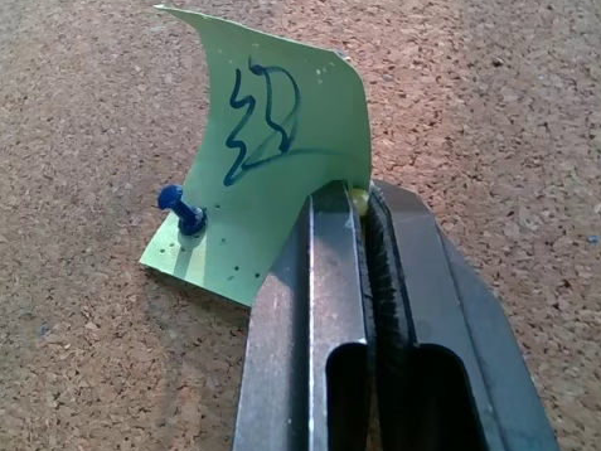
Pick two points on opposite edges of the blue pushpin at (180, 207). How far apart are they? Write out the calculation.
Actual span: about 1.4 cm
Edges: (162, 188), (200, 230)
Span in the image = sqrt((200 - 162)^2 + (230 - 188)^2) = 57 px
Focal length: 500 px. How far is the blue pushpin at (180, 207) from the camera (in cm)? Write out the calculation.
Depth = focal length * actual span / span in the image = 500 * 1.4 / 57 = 12.3 cm
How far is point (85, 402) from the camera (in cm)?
10.7
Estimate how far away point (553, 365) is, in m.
0.087
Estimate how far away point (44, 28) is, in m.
0.180
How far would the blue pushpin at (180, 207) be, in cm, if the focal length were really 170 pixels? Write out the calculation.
Depth = focal length * actual span / span in the image = 170 * 1.4 / 57 = 4.2 cm
